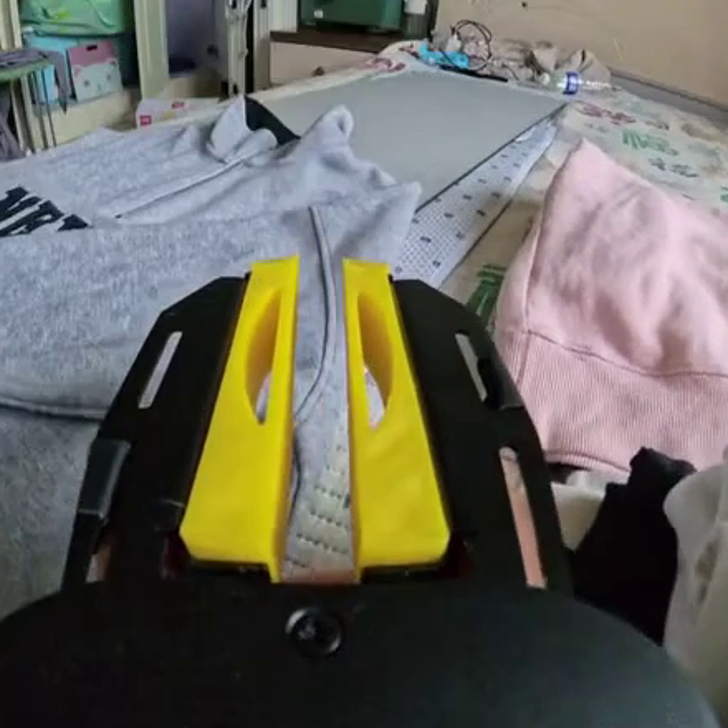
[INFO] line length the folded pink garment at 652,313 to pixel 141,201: 55 cm.
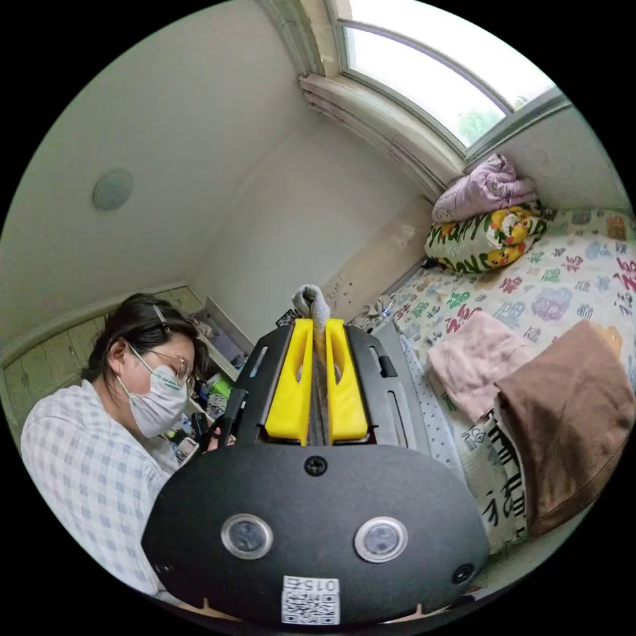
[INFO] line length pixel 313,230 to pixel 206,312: 249 cm.
